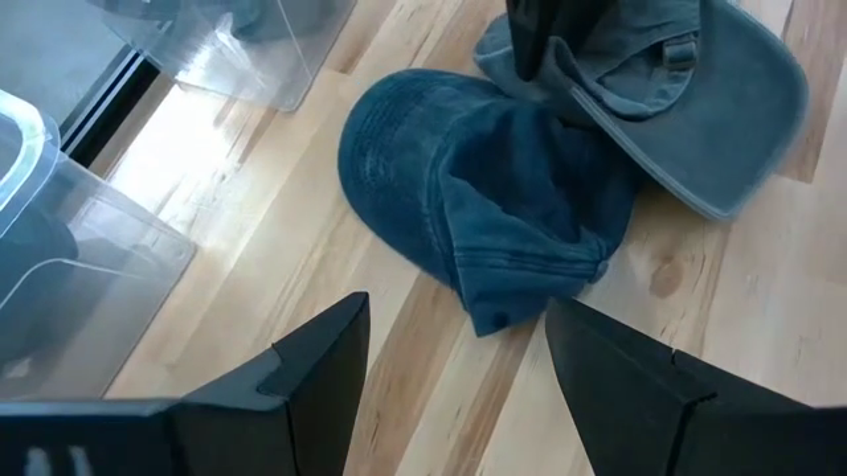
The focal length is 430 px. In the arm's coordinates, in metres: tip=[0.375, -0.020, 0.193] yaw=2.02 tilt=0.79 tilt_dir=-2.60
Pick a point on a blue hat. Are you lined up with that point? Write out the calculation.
Blue hat: pixel (490, 210)
Spot straight below the gripper: (470, 391)
Offset right in the image ≈ 0.017 m
Offset up in the image ≈ 0.100 m
Image right, in the arm's axes = (cos(yaw), sin(yaw)) = (cos(2.02), sin(2.02)) = (-0.434, 0.901)
Image up, in the arm's axes = (-sin(yaw), cos(yaw)) = (-0.901, -0.434)
Move = offset right × image right + offset up × image up = 0.017 × (-0.434, 0.901) + 0.100 × (-0.901, -0.434) = (-0.097, -0.028) m
Target = tip + move = (0.375, -0.020) + (-0.097, -0.028) = (0.278, -0.048) m
Distance to move = √((-0.097)² + (-0.028)²) = 0.101 m
Lined up (within 0.02 m)? 0.101 ≥ 0.02, so no
